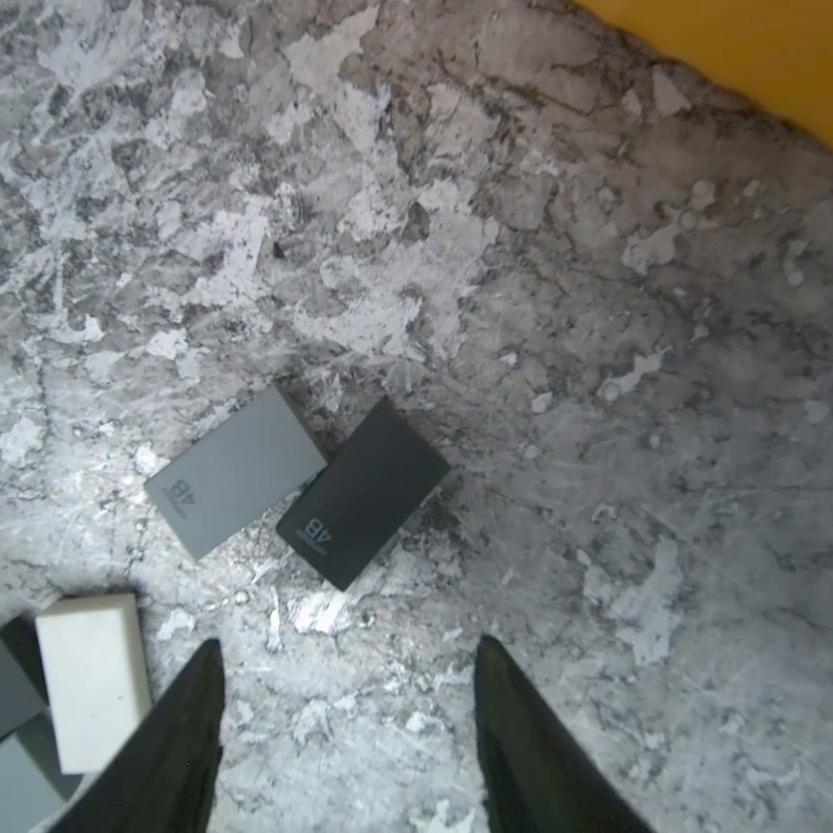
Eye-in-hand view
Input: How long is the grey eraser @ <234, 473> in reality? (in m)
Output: 0.045
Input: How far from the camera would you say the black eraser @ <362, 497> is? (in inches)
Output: 5.0
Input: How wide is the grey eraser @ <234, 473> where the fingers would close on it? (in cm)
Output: 2.5
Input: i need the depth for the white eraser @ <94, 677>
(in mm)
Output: 133
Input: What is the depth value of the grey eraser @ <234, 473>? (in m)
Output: 0.126
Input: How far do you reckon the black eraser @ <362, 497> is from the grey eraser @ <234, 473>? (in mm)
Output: 35
